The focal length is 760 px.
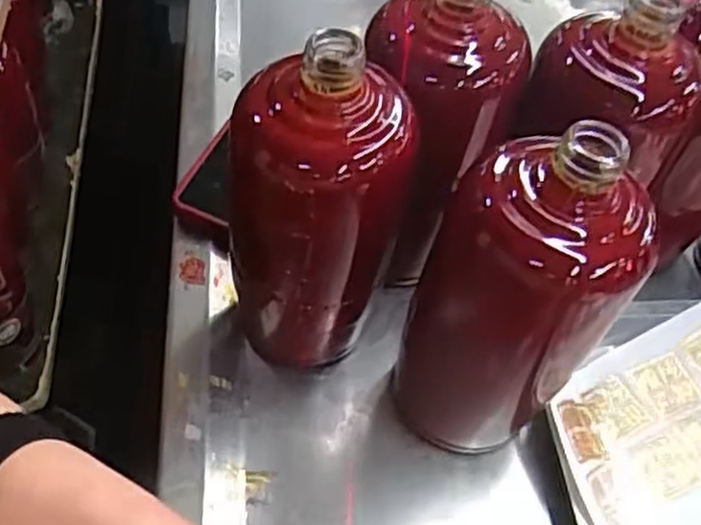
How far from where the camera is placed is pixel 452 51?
35.6cm

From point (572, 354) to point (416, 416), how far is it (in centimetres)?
9.5

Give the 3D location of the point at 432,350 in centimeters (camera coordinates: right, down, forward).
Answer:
(4.3, 4.7, 40.8)

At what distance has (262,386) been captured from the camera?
420 millimetres

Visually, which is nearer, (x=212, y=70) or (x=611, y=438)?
(x=611, y=438)

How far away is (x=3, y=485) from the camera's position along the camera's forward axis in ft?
0.82

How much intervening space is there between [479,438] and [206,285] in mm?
181

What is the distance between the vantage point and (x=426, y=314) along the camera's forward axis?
16.05 inches

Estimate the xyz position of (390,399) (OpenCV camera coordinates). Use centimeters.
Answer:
(2.1, 7.5, 41.5)

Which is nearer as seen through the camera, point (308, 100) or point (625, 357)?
point (308, 100)

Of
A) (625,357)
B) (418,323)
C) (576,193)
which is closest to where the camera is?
(576,193)

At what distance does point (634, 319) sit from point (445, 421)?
139 mm

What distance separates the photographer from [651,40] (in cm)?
36.6

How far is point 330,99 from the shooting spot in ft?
1.01

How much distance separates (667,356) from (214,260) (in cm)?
27.4

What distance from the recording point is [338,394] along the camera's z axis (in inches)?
16.55

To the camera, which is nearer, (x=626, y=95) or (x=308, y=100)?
(x=308, y=100)

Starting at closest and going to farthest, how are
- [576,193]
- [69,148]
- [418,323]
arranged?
[576,193] < [418,323] < [69,148]

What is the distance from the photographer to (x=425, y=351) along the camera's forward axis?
0.41 metres

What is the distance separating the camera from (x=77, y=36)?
87.9 cm

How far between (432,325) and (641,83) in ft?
0.51

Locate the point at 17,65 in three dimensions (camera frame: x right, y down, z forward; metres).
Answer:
(-0.281, -0.167, 0.621)

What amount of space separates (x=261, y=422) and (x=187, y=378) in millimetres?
48
